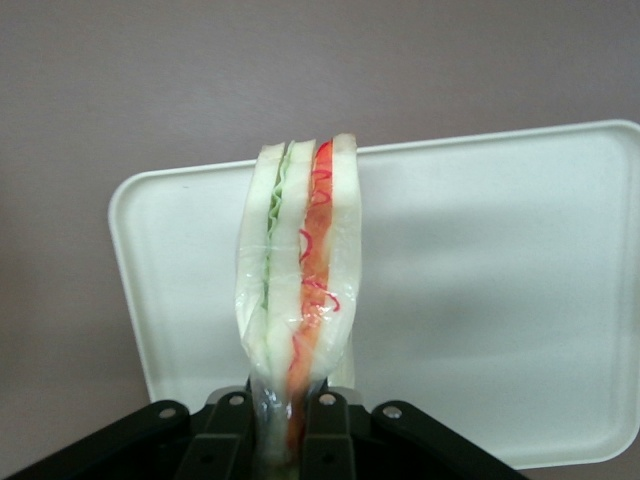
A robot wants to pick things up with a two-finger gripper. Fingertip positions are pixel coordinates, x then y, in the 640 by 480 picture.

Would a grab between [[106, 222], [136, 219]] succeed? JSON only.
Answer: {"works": true}

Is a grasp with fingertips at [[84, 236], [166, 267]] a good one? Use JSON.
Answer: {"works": true}

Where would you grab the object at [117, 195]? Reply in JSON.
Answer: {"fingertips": [[99, 240], [150, 262]]}

